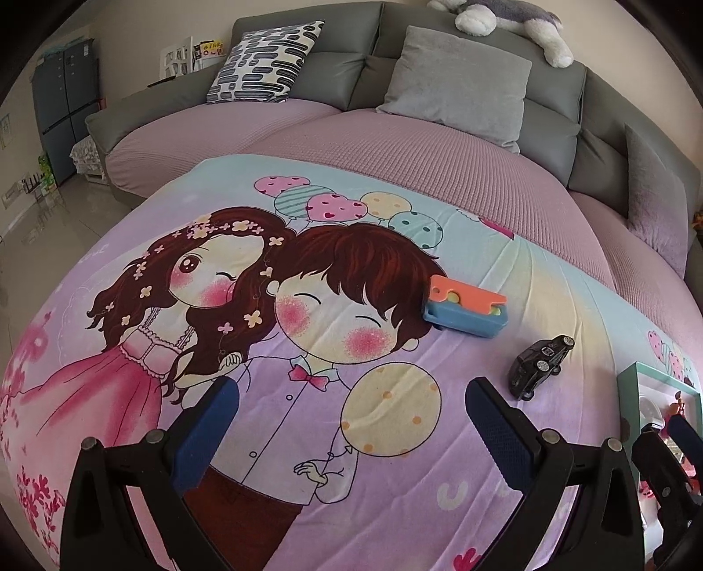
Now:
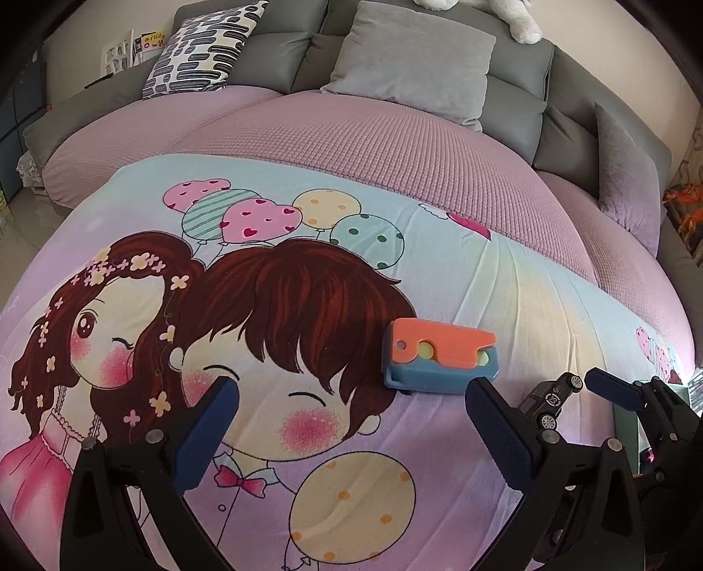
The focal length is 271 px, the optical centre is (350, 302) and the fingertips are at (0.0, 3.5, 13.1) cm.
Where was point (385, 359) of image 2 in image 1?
[425, 303]
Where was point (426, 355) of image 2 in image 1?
[453, 300]
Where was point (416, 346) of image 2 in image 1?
[446, 293]
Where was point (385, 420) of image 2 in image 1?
[422, 343]
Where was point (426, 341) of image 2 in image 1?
[454, 292]
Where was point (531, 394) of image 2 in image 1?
[531, 347]
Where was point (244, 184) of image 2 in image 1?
[320, 182]
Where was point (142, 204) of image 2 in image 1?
[234, 187]
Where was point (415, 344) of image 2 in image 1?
[445, 292]
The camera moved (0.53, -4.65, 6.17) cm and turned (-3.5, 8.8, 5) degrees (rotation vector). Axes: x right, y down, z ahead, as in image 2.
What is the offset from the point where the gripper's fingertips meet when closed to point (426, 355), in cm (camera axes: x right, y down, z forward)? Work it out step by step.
Match in image 1: (453, 300)
Lens distortion: small
Without the rotation = (453, 300) rotated by (3.5, -8.8, -5) degrees = (407, 277)
Disparity in y = 277 − 355 = -78 px
Pixels from centre = 277 − 302 = -25 px
Depth = (focal length × move down − pixels from centre × move ahead) / disparity = (271 × (-4.65) − (-25) × 6.17) / (-78) = (-1260.15 − (-154.25)) / (-78) = -1105.9 / (-78) = 14.2 cm
Right of the camera ≈ 4.2 cm
Down from the camera ≈ 2.9 cm
Offset = (right, down, depth) − fingertips = (4.2, 2.9, 14.2) − (0.0, 3.5, 13.1) = (4.2, -0.6, 1.1) cm
Between the fingers? maybe
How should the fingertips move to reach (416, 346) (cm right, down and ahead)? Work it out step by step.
Match in image 1: (446, 293)
Lens distortion: small
Without the rotation = (446, 293) rotated by (3.5, -8.8, -5) degrees = (400, 271)
Disparity in y = 271 − 346 = -75 px
Pixels from centre = 271 − 302 = -31 px
Depth = (focal length × move down − pixels from centre × move ahead) / disparity = (271 × (-4.65) − (-31) × 6.17) / (-75) = (-1260.15 − (-191.27)) / (-75) = -1068.88 / (-75) = 14.3 cm
Right of the camera = (x − centre x) × depth / focal length = (416 − 350) × 14.3 / 271 = 3.5 cm
Down from the camera = (y − centre y) × depth / focal length = (346 − 302) × 14.3 / 271 = 2.3 cm
Offset = (right, down, depth) − fingertips = (3.5, 2.3, 14.3) − (0.0, 3.5, 13.1) = (3.5, -1.2, 1.2) cm
Between the fingers? maybe
